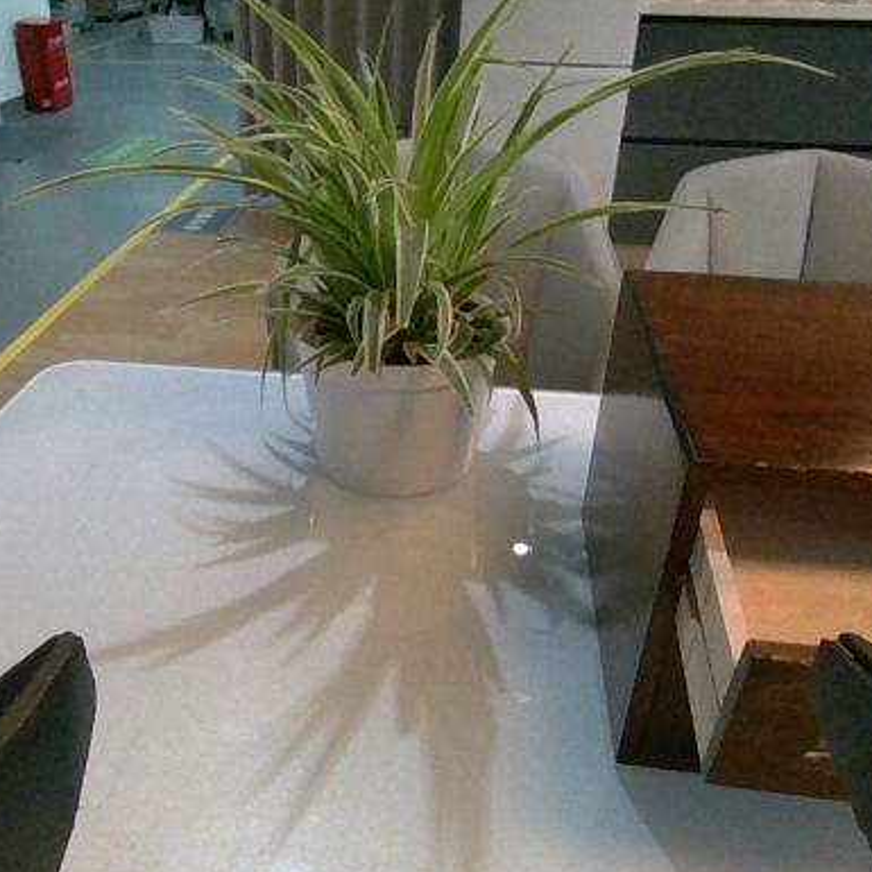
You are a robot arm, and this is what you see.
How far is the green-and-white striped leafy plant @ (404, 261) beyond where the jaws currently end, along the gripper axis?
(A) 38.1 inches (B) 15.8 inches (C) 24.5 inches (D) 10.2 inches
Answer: B
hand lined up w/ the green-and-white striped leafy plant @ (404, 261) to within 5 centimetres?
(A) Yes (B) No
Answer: B
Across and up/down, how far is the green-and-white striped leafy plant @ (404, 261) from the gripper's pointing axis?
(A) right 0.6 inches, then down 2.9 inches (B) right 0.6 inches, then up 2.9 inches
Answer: A
